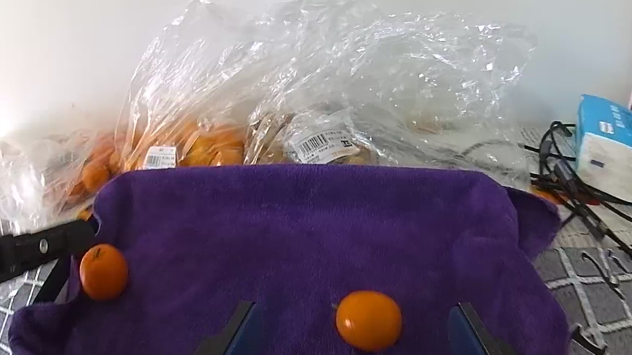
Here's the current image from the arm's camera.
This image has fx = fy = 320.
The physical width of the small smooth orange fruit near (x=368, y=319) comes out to 3 centimetres.
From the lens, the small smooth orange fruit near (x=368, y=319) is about 15 centimetres away.
